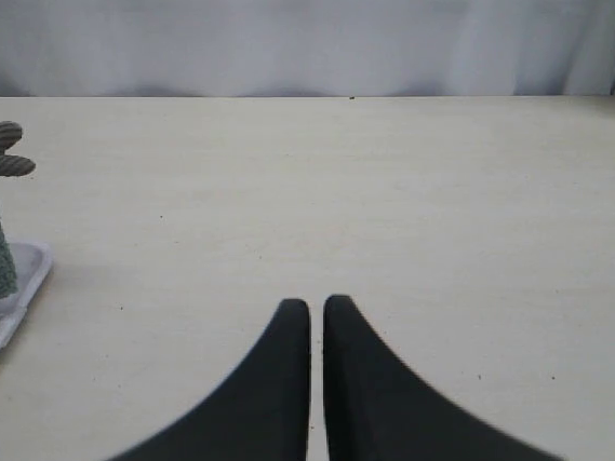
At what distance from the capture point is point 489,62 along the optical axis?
27.98 inches

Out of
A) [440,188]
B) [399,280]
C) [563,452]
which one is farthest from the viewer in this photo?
[440,188]

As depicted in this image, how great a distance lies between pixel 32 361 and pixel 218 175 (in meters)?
0.254

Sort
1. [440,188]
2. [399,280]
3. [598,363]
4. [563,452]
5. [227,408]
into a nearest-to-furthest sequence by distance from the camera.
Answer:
[227,408] → [563,452] → [598,363] → [399,280] → [440,188]

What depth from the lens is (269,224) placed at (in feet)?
1.549

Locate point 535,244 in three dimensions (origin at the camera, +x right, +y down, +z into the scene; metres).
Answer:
(0.196, 0.012, 0.466)

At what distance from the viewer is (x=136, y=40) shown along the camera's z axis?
0.657m

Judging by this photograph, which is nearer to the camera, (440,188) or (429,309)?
(429,309)

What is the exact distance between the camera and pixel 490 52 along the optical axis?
702 millimetres

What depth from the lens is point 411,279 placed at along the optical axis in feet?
1.381

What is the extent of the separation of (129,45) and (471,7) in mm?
432

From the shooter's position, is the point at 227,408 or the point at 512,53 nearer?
the point at 227,408

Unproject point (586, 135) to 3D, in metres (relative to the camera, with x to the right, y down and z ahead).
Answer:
(0.335, -0.115, 0.651)

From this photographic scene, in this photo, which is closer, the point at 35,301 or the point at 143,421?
the point at 143,421

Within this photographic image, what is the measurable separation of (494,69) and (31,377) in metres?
0.648

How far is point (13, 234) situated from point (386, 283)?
0.309m

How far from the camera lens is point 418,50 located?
0.693 metres

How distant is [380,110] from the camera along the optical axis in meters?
0.689

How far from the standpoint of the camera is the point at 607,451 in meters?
0.309

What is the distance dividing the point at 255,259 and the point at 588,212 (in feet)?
1.048

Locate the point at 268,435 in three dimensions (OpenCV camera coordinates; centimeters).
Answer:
(-0.5, 2.4, 6.4)

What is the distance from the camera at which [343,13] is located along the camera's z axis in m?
0.658

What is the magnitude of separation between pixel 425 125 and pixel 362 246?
0.269 m
